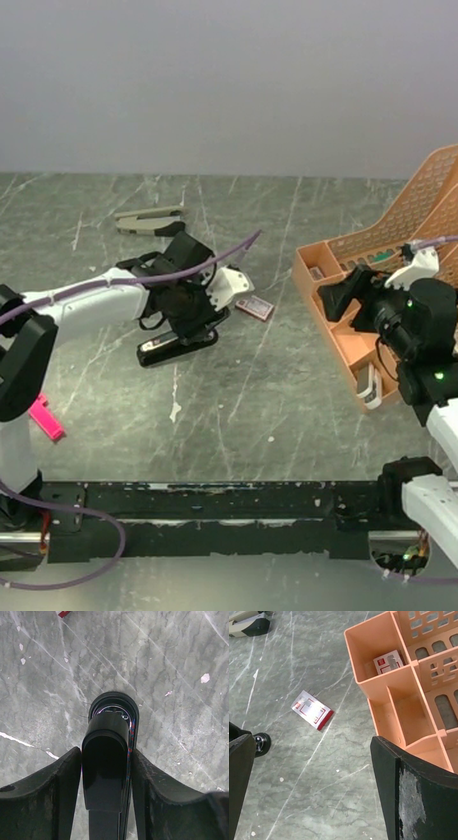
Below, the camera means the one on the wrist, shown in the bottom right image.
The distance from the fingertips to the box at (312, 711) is 0.228 m.
